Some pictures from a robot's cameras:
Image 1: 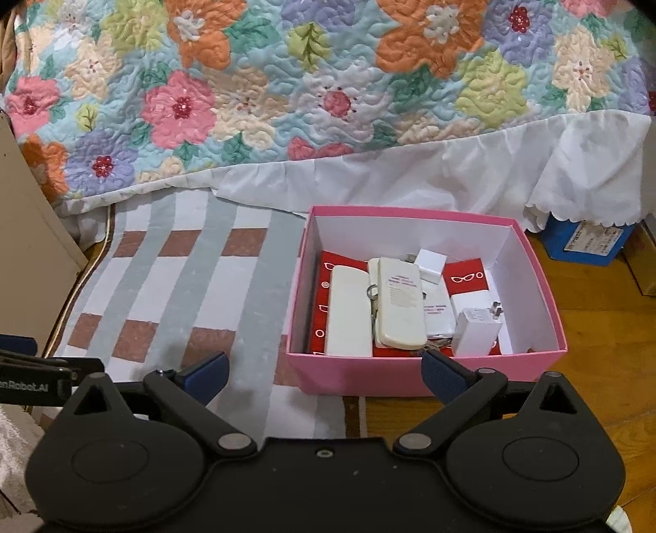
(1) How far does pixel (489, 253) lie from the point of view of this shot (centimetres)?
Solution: Estimated at 40.8 centimeters.
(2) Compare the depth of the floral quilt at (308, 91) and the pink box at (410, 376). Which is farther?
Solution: The floral quilt.
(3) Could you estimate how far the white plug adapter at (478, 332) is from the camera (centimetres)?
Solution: Maybe 31.4 centimeters.
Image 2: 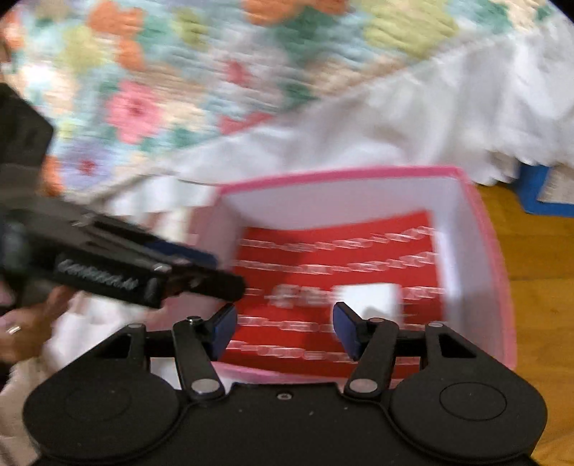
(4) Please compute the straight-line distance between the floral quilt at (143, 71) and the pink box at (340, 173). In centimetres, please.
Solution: roughly 36.9 centimeters
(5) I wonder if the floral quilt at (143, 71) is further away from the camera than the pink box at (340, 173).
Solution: Yes.
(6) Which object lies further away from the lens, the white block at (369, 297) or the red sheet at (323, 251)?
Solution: The red sheet.
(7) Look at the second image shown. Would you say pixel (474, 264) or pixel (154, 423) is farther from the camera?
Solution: My answer is pixel (474, 264).
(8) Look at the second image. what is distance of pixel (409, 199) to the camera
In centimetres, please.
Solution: Depth: 27.7 centimeters.
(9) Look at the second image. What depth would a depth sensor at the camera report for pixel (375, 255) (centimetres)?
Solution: 28.6 centimeters or so.
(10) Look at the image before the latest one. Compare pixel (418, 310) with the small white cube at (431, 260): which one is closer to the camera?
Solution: Pixel (418, 310) is closer to the camera.
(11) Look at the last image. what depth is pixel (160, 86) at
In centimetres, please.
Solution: That's 37.2 centimeters.
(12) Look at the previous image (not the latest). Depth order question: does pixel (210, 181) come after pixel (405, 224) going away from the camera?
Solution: Yes.
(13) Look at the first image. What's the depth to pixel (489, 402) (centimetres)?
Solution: Roughly 7.1 centimeters.
